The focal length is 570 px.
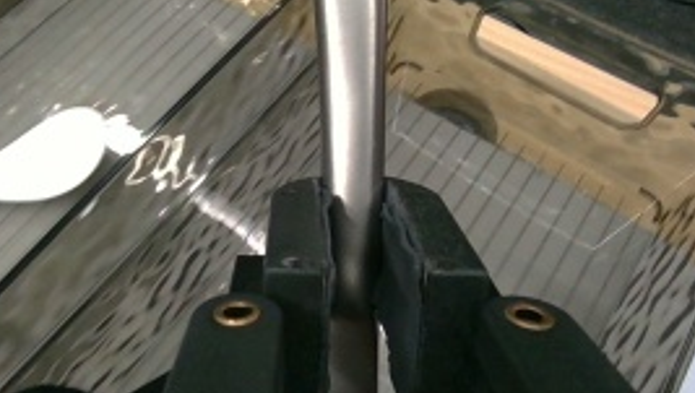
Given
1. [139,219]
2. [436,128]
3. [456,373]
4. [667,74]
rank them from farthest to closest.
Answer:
[436,128]
[667,74]
[139,219]
[456,373]

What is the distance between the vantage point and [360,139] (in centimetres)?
9.0

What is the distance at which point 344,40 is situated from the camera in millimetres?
86

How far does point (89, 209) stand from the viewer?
0.180m

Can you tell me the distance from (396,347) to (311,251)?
0.79 inches

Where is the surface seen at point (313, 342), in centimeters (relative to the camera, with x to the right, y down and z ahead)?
(-0.5, 1.9, 7.4)

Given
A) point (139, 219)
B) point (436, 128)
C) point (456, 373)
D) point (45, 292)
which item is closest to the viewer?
point (456, 373)

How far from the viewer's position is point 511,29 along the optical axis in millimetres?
250

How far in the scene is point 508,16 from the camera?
24.5cm

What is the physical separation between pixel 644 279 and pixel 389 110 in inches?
5.33

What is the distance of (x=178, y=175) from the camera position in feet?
0.699

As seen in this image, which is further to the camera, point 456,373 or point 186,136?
point 186,136

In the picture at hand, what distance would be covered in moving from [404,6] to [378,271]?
199mm

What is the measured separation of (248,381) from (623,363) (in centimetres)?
19.2

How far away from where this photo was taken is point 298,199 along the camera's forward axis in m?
0.092

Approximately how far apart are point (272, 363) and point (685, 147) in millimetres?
244

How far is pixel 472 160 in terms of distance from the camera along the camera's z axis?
0.282 m

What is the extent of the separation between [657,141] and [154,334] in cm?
23.0

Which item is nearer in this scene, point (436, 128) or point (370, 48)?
point (370, 48)

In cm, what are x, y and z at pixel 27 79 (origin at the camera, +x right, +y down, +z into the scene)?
(-17.1, -6.2, 28.4)

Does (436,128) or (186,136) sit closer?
(186,136)

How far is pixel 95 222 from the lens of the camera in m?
0.184

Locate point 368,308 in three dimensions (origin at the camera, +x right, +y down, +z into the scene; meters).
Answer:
(0.003, 0.019, 0.096)
